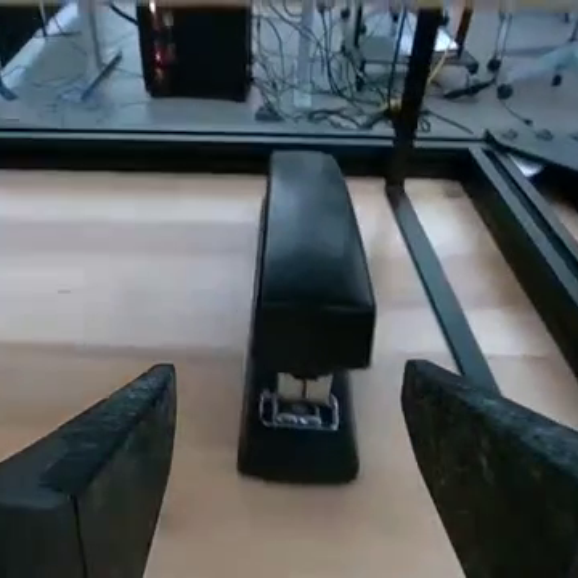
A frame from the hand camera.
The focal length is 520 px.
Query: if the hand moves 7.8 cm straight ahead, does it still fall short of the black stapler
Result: No.
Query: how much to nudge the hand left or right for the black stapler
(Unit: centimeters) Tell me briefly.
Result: From here, 0.7 cm right.
